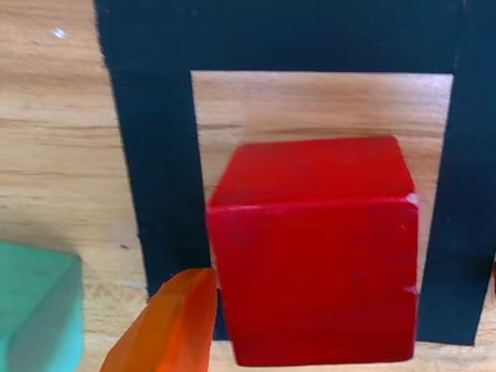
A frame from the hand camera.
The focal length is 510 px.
the red cube at pixel 313,219 z distance from camera: 9.5cm.
the red cube at pixel 313,219 width (real): 3.9cm.
